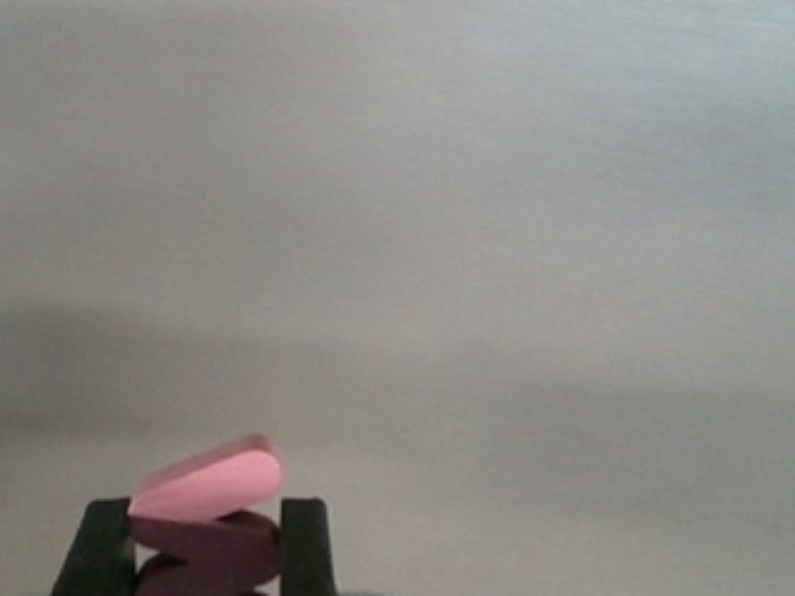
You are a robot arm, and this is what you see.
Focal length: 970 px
how long is the pink foam letter
Use centimeters.

2.4 cm

